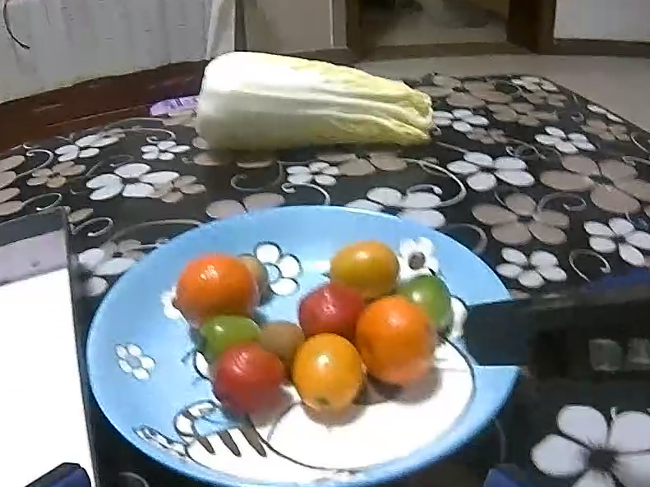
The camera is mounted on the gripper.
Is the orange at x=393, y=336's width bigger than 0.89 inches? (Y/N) Y
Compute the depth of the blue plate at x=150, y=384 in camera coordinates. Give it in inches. 11.6 inches
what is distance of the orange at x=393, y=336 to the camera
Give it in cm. 27.1 centimetres
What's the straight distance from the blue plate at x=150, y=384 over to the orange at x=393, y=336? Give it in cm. 11.9 centimetres
